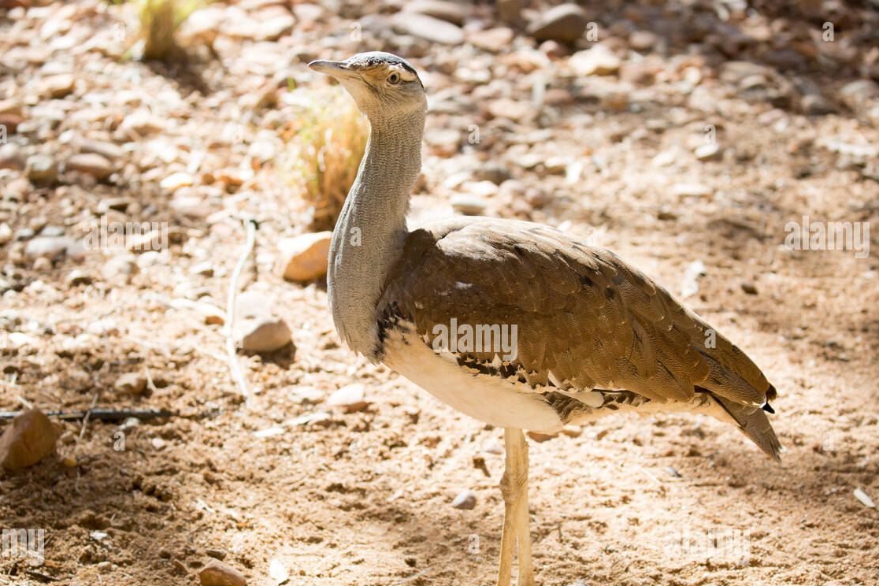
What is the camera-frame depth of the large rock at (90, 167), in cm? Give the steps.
Edges: (68, 157), (114, 171)
Real size across the line of sight ≈ 31.4 cm
Size in pixels = √((114 − 68)² + (171 − 157)²) = 48 px
Focal length ≈ 950 px
Distance from the camera = focal length × real size / size in pixels = 950 × 31.4 / 48 = 621.5 cm
